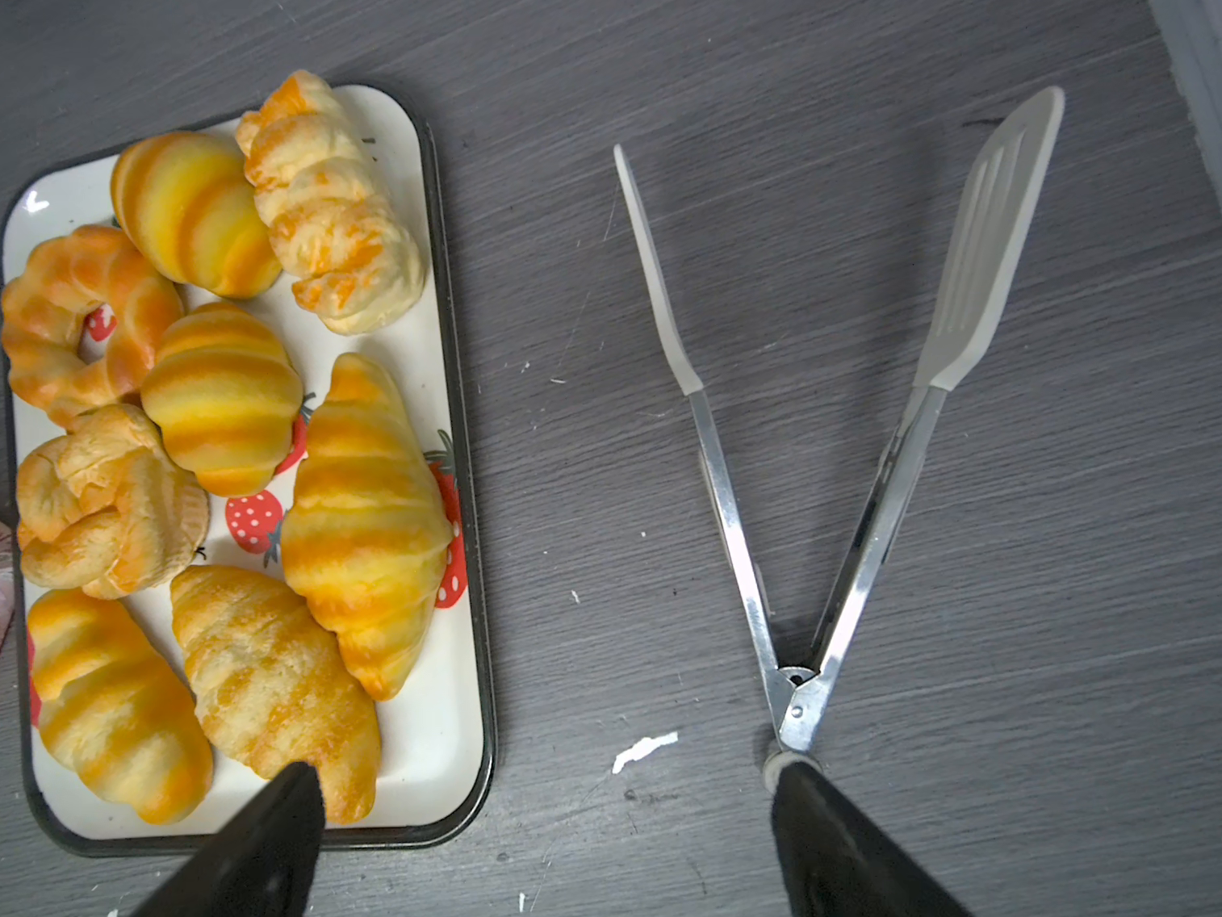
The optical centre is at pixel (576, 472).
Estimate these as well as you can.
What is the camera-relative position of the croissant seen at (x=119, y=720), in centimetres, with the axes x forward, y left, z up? (26.6, 21.4, -11.1)
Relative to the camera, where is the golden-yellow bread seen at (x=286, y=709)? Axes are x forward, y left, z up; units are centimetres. (24.1, 12.0, -9.6)
